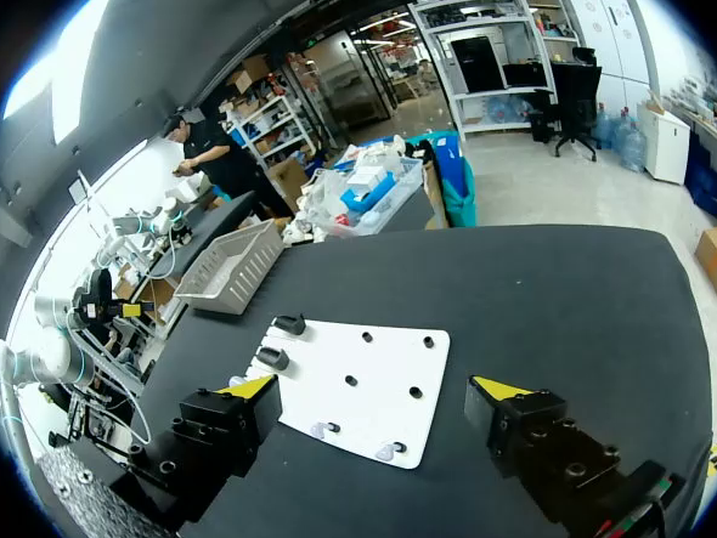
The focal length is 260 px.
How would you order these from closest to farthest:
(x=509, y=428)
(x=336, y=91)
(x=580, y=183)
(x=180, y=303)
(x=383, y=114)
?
(x=509, y=428) → (x=580, y=183) → (x=180, y=303) → (x=336, y=91) → (x=383, y=114)

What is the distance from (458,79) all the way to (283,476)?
320.5 centimetres

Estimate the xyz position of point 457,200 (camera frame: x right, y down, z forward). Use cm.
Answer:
(50.8, -36.1, 123.0)

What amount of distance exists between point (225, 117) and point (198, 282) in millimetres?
3988

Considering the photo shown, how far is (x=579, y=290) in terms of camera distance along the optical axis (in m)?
0.23

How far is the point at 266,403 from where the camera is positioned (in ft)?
0.28

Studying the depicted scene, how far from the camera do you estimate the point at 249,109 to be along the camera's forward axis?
3.03m

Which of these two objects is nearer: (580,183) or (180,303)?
(580,183)

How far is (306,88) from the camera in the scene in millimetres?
2790

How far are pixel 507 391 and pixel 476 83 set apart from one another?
2.98 metres

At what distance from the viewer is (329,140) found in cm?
341.1

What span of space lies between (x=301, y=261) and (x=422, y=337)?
34.1 centimetres

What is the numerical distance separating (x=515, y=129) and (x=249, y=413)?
3464 millimetres

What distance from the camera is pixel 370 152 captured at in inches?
42.65

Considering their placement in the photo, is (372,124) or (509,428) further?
(372,124)

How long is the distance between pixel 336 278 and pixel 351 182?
0.48 metres

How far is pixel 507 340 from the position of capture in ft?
0.79

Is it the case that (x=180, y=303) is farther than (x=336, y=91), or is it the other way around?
(x=336, y=91)

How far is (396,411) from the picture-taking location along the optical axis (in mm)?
235

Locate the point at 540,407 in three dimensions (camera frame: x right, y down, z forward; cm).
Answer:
(5.6, 4.2, 5.6)

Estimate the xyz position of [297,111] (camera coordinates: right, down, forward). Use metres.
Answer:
(-0.861, -2.167, 2.961)

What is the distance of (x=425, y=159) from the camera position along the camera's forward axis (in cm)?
111.5

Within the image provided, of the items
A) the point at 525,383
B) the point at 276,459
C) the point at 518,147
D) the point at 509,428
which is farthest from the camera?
the point at 518,147
